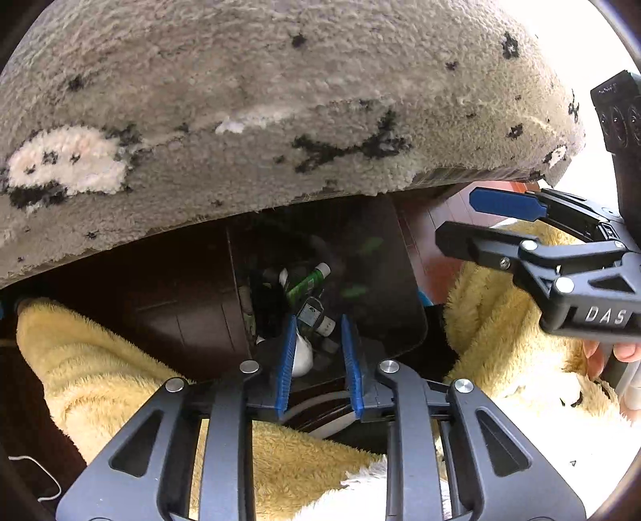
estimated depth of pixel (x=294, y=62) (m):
0.084
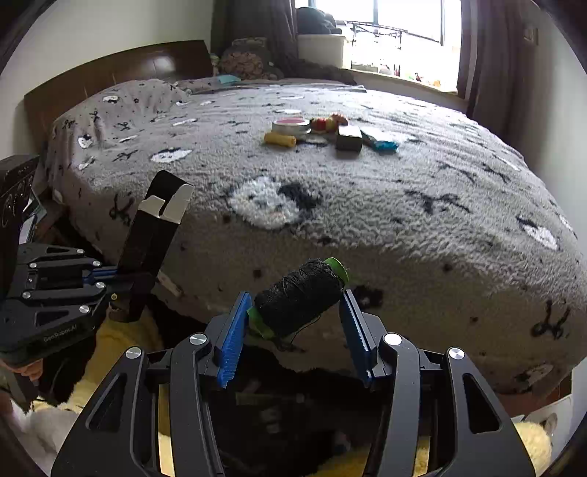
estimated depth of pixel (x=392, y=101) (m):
0.728
